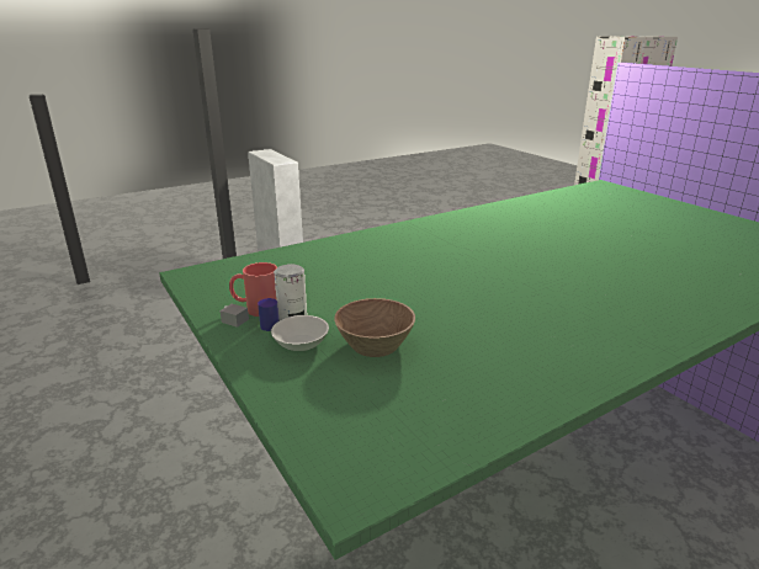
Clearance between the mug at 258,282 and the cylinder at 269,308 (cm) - 2.7 centimeters
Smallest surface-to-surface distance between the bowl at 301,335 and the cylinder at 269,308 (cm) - 2.9 centimeters
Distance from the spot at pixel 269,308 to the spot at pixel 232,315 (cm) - 9.6 centimeters
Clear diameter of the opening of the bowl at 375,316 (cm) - 15.9 centimeters
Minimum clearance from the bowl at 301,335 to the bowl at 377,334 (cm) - 2.3 centimeters
